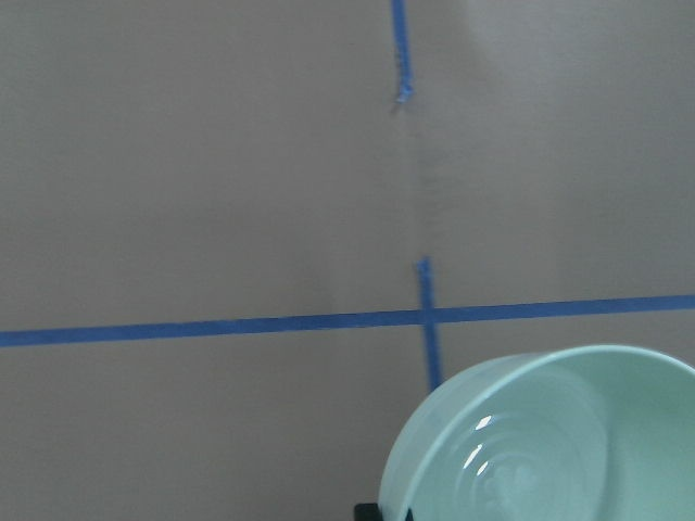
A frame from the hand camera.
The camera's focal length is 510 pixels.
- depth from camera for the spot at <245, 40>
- ~37.0 cm.
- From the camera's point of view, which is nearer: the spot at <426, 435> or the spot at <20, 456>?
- The spot at <426, 435>.
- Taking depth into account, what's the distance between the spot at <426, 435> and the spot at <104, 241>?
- ~26.5 cm.
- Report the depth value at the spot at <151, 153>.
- ~35.4 cm.
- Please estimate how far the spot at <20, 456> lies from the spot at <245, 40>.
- ~32.1 cm.
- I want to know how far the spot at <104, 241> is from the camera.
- ~34.4 cm.
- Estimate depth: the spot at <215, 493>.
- ~32.4 cm.
